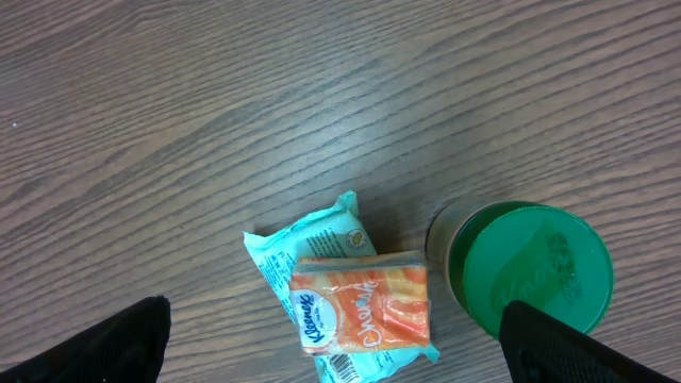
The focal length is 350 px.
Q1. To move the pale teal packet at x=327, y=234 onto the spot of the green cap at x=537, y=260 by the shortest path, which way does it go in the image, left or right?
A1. Right

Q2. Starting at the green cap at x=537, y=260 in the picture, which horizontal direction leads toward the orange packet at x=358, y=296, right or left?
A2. Left

